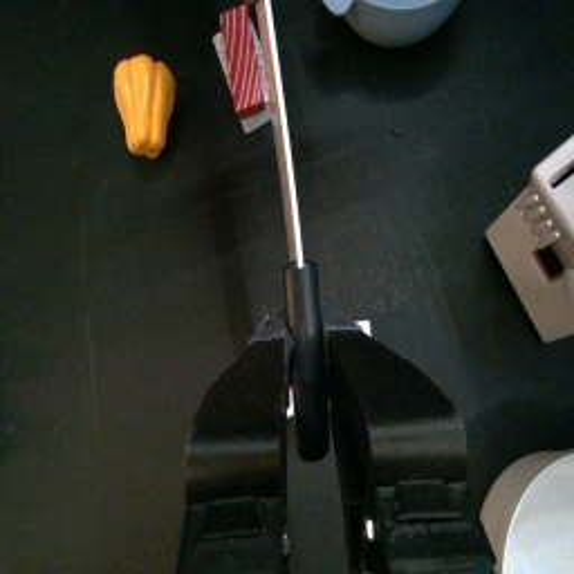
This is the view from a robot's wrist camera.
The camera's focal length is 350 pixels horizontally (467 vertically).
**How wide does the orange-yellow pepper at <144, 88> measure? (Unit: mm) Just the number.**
49

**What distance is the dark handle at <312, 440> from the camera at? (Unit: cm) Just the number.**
11.0

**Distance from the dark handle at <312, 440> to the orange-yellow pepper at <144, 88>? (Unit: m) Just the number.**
0.293

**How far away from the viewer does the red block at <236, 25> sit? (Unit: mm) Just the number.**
313

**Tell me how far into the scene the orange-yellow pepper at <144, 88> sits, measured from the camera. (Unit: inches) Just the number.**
12.2

